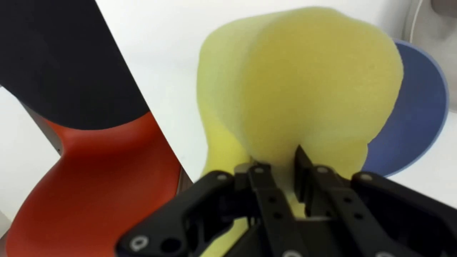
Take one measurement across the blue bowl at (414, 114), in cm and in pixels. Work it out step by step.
Physical size ≈ 12.1 cm
Opposite edges: (396, 173), (427, 53)
Size in the image = √((427 - 396)² + (173 - 53)²) = 124 px
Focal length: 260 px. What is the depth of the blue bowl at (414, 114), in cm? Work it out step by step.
Distance = focal length · physical size / size in the image = 260 · 12.1 / 124 = 25.4 cm
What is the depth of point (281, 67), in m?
0.125
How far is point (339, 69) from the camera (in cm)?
13.3
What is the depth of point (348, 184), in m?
0.122
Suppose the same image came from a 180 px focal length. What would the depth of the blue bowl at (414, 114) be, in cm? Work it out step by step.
Distance = focal length · physical size / size in the image = 180 · 12.1 / 124 = 17.6 cm
